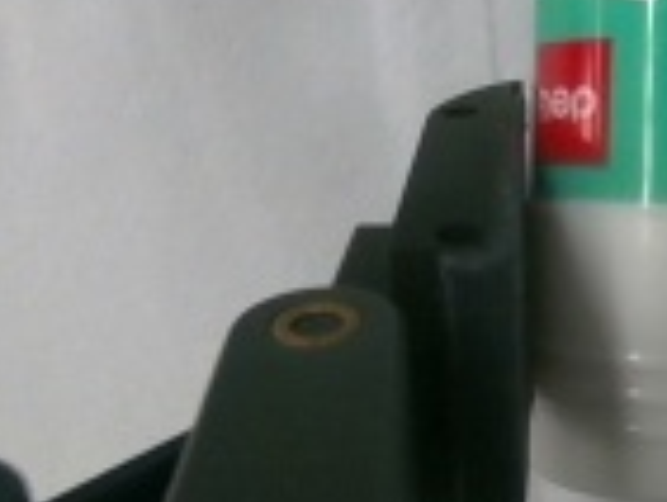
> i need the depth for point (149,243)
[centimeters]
14.8 cm
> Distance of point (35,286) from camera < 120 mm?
no
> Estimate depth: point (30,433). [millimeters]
154 mm
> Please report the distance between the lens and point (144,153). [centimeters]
14.8 cm
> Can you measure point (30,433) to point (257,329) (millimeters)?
94 mm
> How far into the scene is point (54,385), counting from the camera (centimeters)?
15.2 cm
